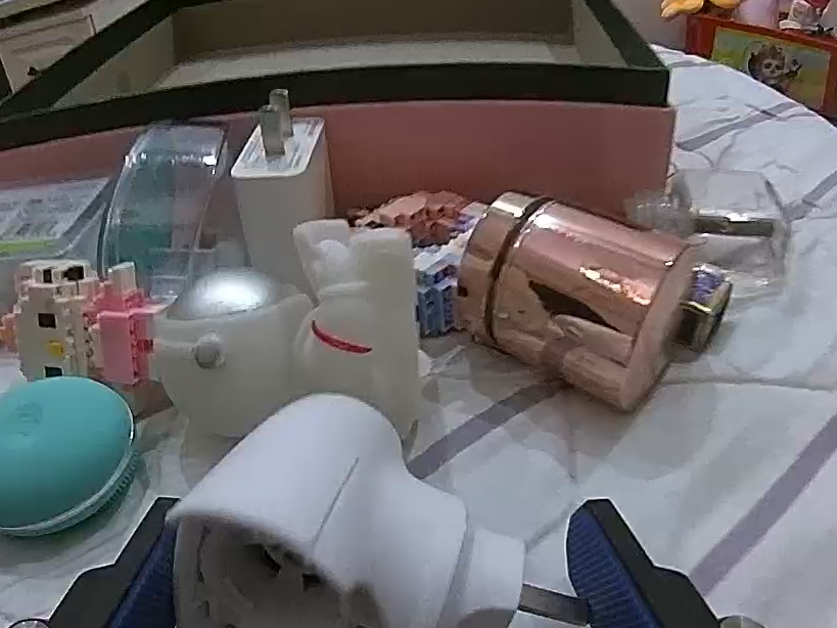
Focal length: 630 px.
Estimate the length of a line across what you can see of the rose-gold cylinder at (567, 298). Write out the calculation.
Physical size ~ 4.0 cm
Edges: (547, 368), (593, 215)
Size in the image = sqrt((593 - 547)**2 + (368 - 215)**2) = 160 px
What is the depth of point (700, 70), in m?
0.313
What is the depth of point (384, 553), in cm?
8.9
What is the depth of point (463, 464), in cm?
14.6
